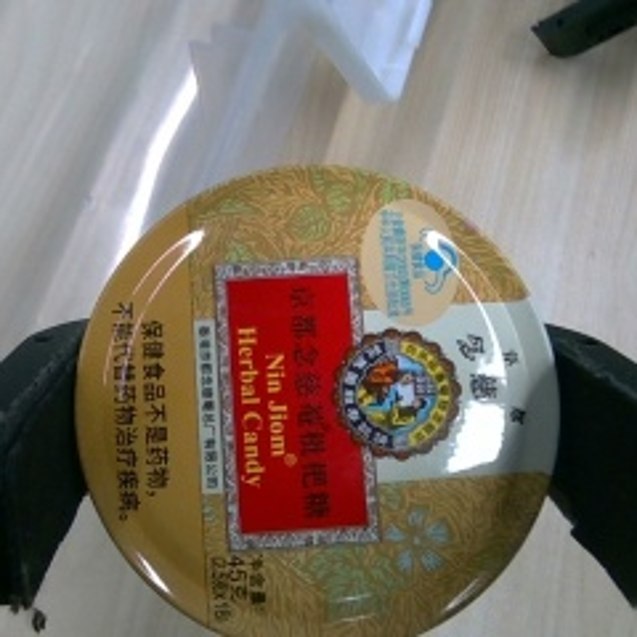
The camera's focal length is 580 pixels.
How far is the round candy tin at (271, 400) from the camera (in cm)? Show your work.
Physical size ≈ 6.5 cm
Edges: (78, 400), (556, 400)
Size in the image = 556 - 78 = 478 px
Distance = focal length * physical size / size in the image = 580 * 6.5 / 478 = 7.9 cm
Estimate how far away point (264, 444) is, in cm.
7.7
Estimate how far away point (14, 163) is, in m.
0.251
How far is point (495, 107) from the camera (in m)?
0.252
